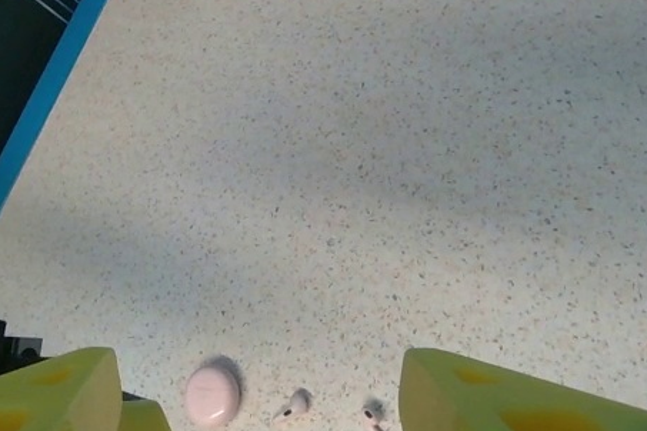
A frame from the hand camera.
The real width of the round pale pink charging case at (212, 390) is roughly five centimetres.
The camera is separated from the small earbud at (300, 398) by forty-three centimetres.
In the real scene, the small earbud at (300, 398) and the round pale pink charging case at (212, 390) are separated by eight centimetres, point to point.
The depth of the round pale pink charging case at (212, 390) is forty-six centimetres.
